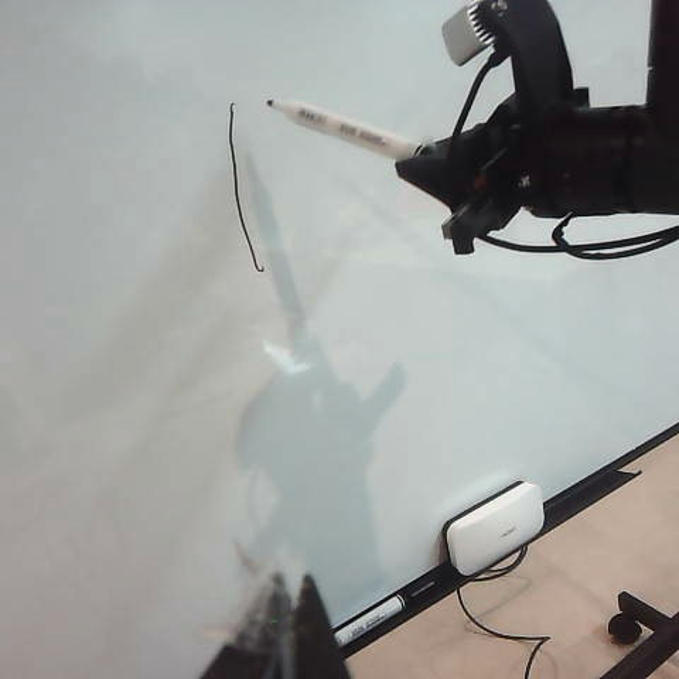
the marker located at (x=385, y=144) left/right of gripper - right
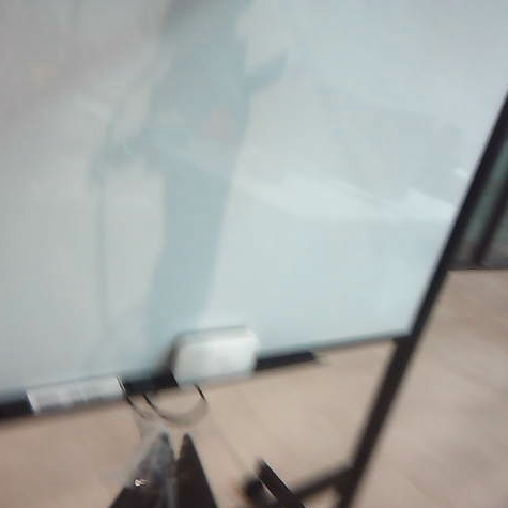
the whiteboard located at (x=107, y=179) left/right of gripper - left
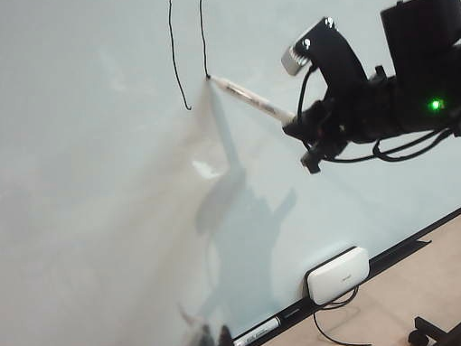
the whiteboard located at (x=117, y=207) left/right of gripper - left
